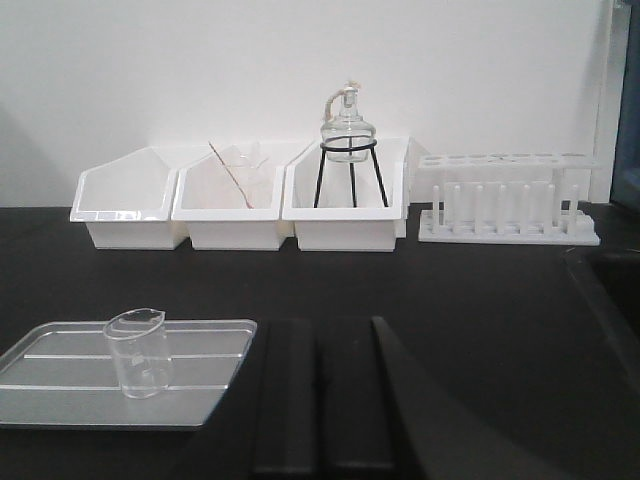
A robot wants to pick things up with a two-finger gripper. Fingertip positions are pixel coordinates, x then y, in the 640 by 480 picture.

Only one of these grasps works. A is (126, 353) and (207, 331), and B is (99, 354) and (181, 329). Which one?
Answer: B

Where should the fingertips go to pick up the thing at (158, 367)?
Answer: [[97, 362], [182, 335]]

